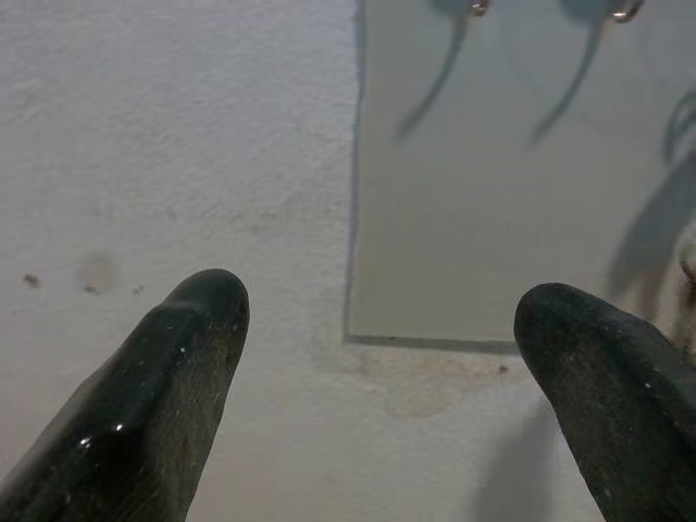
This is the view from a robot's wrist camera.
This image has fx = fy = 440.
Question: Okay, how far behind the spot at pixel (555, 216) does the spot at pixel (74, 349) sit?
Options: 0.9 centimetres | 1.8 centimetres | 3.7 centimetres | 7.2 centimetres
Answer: 3.7 centimetres

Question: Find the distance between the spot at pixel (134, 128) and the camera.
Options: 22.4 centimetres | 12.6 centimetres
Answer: 22.4 centimetres

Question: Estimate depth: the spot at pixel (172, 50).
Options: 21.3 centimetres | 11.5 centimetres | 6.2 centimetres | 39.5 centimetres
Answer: 21.3 centimetres

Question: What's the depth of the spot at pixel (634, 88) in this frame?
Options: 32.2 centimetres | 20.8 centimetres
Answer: 20.8 centimetres

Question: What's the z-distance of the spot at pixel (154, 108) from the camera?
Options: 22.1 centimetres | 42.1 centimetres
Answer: 22.1 centimetres

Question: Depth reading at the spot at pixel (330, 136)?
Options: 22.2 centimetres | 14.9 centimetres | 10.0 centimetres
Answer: 22.2 centimetres

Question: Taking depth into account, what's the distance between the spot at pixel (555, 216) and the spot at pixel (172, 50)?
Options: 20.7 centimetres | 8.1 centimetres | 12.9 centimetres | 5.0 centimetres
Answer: 20.7 centimetres

